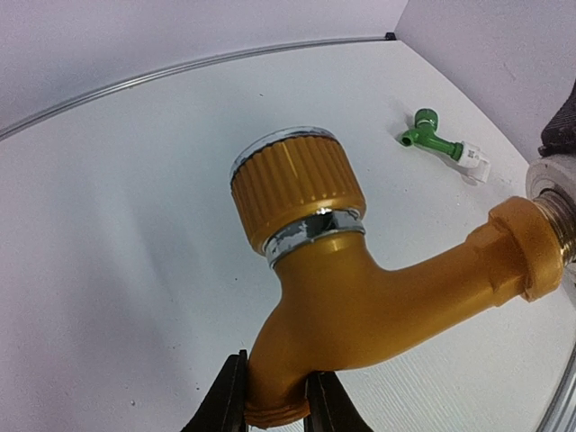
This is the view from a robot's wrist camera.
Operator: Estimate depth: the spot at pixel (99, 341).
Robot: approximately 21.7 cm
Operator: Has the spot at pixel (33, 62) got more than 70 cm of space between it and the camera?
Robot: nope
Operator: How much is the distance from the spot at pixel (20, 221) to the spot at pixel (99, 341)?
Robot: approximately 16.6 cm
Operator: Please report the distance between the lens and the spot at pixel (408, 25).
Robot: approximately 63.2 cm
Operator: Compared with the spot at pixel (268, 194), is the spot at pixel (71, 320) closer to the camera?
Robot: nope
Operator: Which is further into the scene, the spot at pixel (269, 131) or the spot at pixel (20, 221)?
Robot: the spot at pixel (269, 131)
